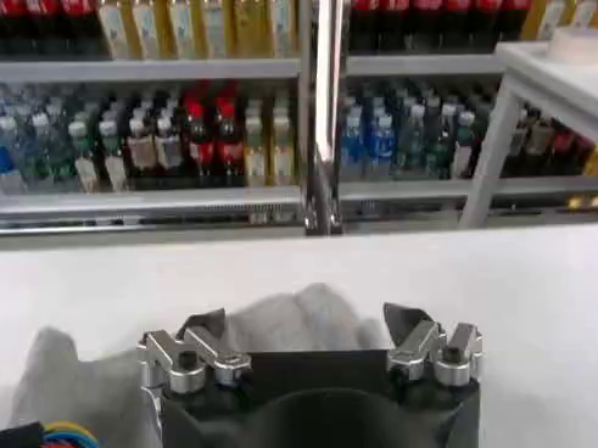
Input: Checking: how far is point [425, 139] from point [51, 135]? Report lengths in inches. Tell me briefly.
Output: Point [51, 135] lies at a distance from point [425, 139] of about 37.8 in.
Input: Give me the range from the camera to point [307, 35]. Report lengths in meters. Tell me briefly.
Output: Point [307, 35] has a depth from the camera of 0.832 m.
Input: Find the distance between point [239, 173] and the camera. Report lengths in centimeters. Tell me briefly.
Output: Relative to the camera, point [239, 173] sits at a depth of 109.6 cm.
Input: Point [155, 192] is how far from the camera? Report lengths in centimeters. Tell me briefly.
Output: In this image, the depth of point [155, 192] is roughly 100.9 cm.
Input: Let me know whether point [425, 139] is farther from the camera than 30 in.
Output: yep
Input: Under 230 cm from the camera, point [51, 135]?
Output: yep
